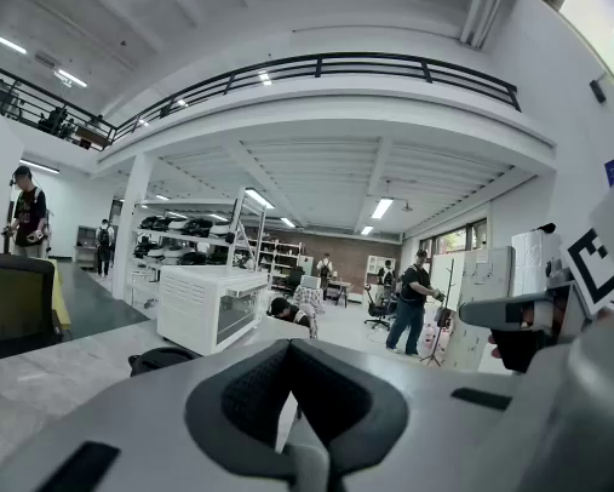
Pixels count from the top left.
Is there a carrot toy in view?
nope

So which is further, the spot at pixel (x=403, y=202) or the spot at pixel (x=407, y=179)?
the spot at pixel (x=403, y=202)

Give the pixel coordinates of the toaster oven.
(x=208, y=307)

